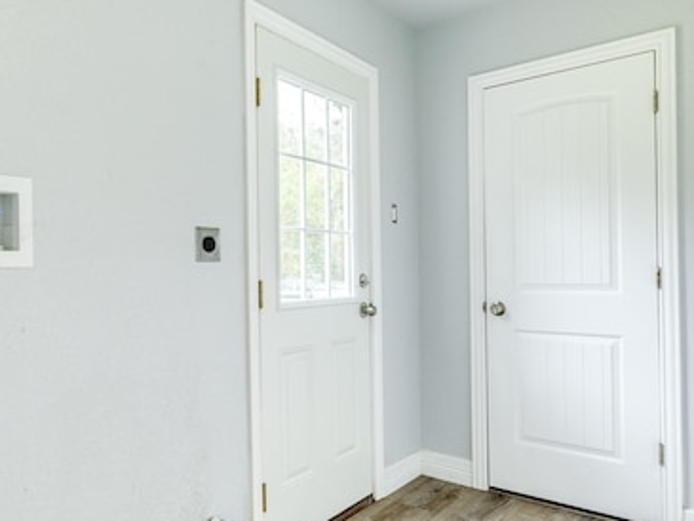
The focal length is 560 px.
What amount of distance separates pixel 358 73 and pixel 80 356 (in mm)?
1876

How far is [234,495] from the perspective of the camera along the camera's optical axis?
1.95m

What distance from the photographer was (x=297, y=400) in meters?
2.30

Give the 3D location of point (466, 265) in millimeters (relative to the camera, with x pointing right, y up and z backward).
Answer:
(608, -28, -3079)

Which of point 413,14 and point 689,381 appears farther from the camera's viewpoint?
point 413,14

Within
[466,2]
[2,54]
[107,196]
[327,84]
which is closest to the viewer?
[2,54]

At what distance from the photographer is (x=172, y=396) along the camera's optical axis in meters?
1.72

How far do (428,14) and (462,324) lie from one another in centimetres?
164

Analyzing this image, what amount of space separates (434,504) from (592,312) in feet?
3.83

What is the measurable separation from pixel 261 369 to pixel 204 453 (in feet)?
1.26

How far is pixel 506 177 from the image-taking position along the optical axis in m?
2.96

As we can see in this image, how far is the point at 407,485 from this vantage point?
3.01 m

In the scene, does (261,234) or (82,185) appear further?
(261,234)

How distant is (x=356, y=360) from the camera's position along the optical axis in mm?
2676

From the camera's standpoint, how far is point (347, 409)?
8.55ft

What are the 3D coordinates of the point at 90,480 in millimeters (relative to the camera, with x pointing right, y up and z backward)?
(-718, -614, -1469)

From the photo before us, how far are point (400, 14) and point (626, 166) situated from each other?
1.33 m

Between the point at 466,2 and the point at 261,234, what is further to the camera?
the point at 466,2

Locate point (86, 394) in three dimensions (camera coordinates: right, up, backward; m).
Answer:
(-0.73, -0.37, -1.47)

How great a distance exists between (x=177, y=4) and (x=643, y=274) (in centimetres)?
219

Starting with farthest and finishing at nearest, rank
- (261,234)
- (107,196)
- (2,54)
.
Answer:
(261,234) → (107,196) → (2,54)

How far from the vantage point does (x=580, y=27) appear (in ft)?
9.18

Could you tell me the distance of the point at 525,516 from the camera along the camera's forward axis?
107 inches
